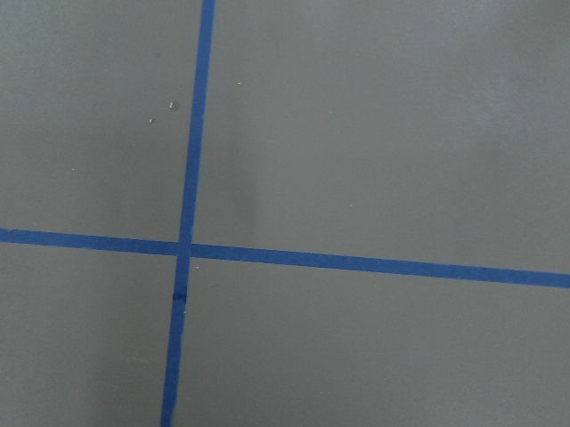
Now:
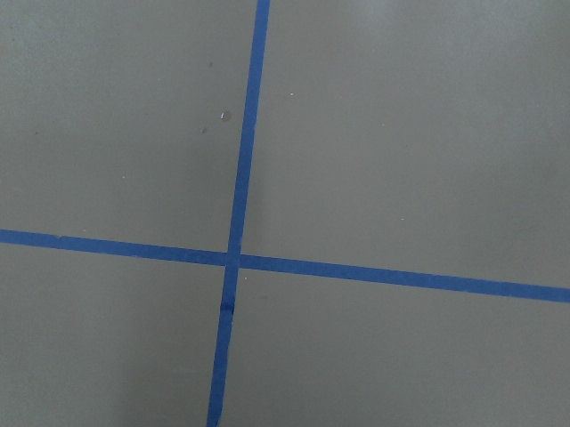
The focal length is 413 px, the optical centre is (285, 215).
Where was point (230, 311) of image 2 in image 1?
[182, 301]
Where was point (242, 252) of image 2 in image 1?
[193, 241]
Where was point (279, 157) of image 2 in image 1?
[228, 147]
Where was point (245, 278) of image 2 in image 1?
[197, 268]
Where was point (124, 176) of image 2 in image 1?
[73, 169]
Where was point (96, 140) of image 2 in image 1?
[44, 134]
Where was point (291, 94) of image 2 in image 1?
[239, 84]
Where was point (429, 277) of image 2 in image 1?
[378, 261]
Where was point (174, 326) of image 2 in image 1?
[126, 317]
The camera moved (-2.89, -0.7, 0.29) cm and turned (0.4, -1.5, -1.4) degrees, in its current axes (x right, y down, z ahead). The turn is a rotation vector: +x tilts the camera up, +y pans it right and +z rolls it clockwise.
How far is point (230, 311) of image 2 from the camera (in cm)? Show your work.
Match in image 1: (182, 301)
Lens distortion: small
Corrected for the turn = (182, 301) rotated by (-0.4, 1.5, 1.4) degrees = (191, 301)
Shift in x = 191 − 230 = -39 px
Pixels from centre = 191 − 285 = -94 px
Depth = (focal length × move right − pixels from centre × move ahead) / shift = (413 × (-2.89) − (-94) × 0.29) / (-39) = (-1193.57 − (-27.26)) / (-39) = -1166.31 / (-39) = 29.9 cm
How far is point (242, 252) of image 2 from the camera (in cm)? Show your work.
Match in image 1: (193, 241)
Lens distortion: small
Corrected for the turn = (193, 241) rotated by (-0.4, 1.5, 1.4) degrees = (204, 242)
Shift in x = 204 − 242 = -38 px
Pixels from centre = 204 − 285 = -81 px
Depth = (focal length × move right − pixels from centre × move ahead) / shift = (413 × (-2.89) − (-81) × 0.29) / (-38) = (-1193.57 − (-23.49)) / (-38) = -1170.08 / (-38) = 30.8 cm
